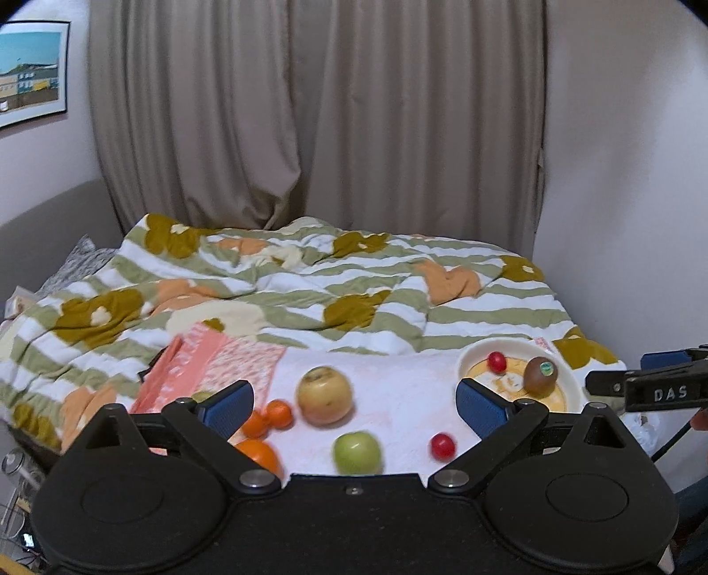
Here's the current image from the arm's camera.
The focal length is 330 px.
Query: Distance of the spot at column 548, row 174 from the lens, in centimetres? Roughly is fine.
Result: 118 cm.
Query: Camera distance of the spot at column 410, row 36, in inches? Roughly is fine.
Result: 40 in.
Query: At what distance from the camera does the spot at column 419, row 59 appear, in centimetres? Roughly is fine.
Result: 106 cm.
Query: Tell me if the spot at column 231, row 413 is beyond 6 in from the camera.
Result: No.
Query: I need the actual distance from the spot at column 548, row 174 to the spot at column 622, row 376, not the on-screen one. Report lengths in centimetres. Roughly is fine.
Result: 137 cm.
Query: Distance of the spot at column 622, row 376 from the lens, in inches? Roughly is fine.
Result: 6 in.
